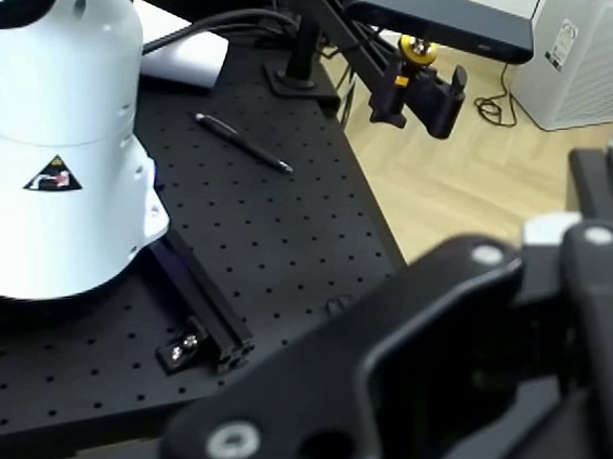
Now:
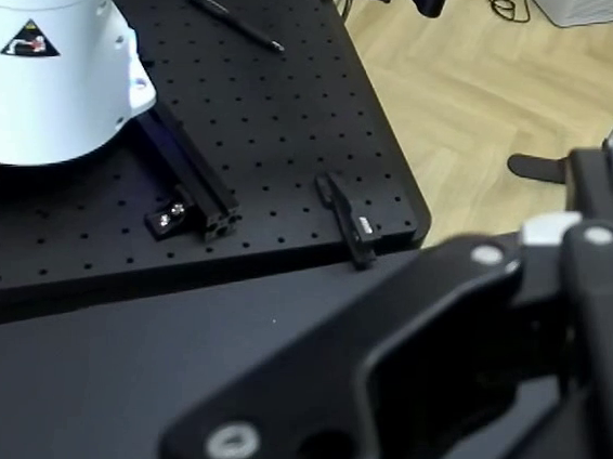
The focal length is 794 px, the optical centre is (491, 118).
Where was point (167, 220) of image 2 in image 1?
[179, 353]
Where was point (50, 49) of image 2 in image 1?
[73, 183]
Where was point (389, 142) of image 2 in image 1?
[398, 263]
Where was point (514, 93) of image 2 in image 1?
[503, 198]
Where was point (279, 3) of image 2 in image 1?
[286, 123]
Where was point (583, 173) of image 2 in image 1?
on the gripper
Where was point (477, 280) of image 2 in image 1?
on the gripper
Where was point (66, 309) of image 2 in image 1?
[73, 451]
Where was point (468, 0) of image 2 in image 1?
hidden
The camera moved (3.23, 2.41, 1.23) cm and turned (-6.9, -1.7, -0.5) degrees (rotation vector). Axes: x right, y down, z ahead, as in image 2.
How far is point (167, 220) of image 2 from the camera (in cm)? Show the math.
In image 1: (179, 353)
Lens distortion: small
Corrected for the turn = (179, 353) rotated by (6.9, 1.7, 0.5) degrees = (212, 248)
Disparity in x = 212 - 167 = 45 px
Pixels from centre = 212 - 491 = -279 px
Depth = (focal length * move right - pixels from centre * move ahead) / disparity = (794 * 3.23 - (-279) * 1.23) / 45 = (2564.62 - (-343.17)) / 45 = 2907.79 / 45 = 64.6 cm
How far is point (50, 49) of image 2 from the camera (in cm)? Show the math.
In image 1: (73, 183)
Lens distortion: small
Corrected for the turn = (73, 183) rotated by (6.9, 1.7, 0.5) degrees = (103, 83)
Disparity in x = 103 - 50 = 53 px
Pixels from centre = 103 - 491 = -388 px
Depth = (focal length * move right - pixels from centre * move ahead) / disparity = (794 * 3.23 - (-388) * 1.23) / 53 = (2564.62 - (-477.24)) / 53 = 3041.86 / 53 = 57.4 cm
